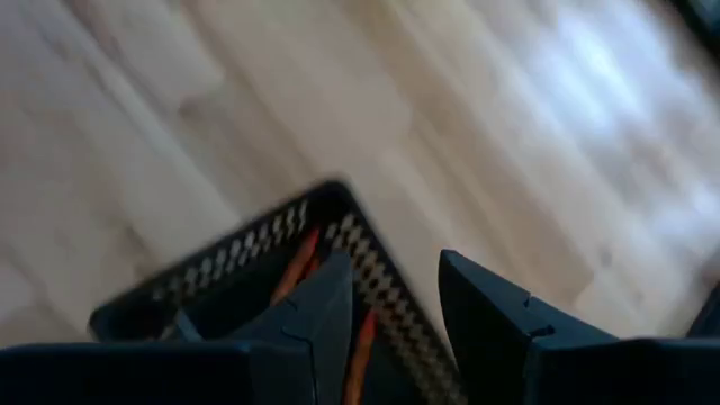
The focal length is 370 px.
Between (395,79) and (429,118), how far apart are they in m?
0.035

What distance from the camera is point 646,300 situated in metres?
0.275

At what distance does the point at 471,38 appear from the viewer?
10.49 inches

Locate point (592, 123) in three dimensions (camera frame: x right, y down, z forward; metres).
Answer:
(0.178, -0.063, 0.287)

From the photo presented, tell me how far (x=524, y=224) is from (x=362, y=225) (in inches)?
5.61

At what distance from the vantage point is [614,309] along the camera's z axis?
26.5cm

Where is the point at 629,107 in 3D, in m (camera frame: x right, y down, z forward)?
(0.218, -0.079, 0.301)

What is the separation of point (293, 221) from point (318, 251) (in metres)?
0.035

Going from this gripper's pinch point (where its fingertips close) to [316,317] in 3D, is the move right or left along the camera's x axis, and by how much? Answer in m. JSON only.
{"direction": "left", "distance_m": 0.019}

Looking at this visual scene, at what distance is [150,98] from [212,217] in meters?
0.074

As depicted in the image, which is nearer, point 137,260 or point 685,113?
point 137,260

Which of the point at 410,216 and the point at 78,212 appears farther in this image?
the point at 410,216

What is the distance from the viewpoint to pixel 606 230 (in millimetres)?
274

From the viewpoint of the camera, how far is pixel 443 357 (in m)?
0.168

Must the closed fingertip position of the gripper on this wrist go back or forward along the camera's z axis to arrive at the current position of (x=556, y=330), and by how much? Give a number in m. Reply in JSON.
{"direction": "back", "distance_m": 0.048}

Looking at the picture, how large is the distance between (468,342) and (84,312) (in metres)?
0.186

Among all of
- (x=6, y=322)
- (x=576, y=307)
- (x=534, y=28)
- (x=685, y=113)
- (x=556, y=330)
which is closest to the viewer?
(x=556, y=330)

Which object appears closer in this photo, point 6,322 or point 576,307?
point 6,322

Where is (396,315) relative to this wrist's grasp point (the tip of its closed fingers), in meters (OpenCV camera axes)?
(0.004, 0.039, 0.075)

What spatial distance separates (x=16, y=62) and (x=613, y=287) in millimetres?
393

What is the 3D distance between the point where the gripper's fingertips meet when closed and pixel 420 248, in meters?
0.123

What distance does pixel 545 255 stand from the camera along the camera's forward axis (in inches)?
10.04

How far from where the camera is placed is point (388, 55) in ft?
0.803

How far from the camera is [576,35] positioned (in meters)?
0.297

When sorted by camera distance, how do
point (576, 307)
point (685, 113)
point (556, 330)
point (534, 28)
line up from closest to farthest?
point (556, 330), point (576, 307), point (534, 28), point (685, 113)

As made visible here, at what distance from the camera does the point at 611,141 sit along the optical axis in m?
0.289

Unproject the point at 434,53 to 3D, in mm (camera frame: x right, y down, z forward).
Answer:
(48, -104, 255)
